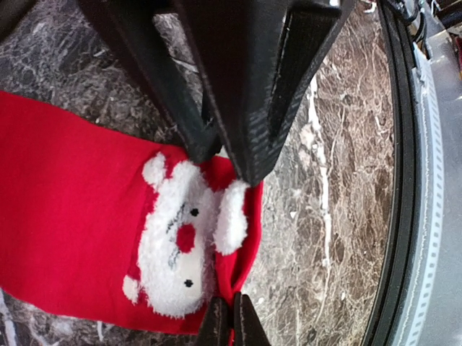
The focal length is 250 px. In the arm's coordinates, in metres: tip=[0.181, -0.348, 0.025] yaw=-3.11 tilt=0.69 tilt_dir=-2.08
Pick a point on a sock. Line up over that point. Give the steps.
Sock: at (124, 234)
Spot straight below the gripper: (216, 292)
Gap right in the image ≈ -0.040 m
Gap up in the image ≈ 0.028 m
Image right, in the arm's axes = (cos(yaw), sin(yaw)) = (cos(-3.11), sin(-3.11)) = (-1.000, -0.032)
Image up, in the arm's axes = (-sin(yaw), cos(yaw)) = (0.032, -1.000)
Move = gap right × image right + gap up × image up = -0.040 × (-1.000, -0.032) + 0.028 × (0.032, -1.000) = (0.041, -0.027) m
Goal = tip + move = (0.181, -0.348) + (0.041, -0.027) = (0.222, -0.375) m
Length of the move = √(0.041² + (-0.027)²) = 0.049 m
Lined up before moving (within 0.02 m)? 0.049 ≥ 0.02, so no
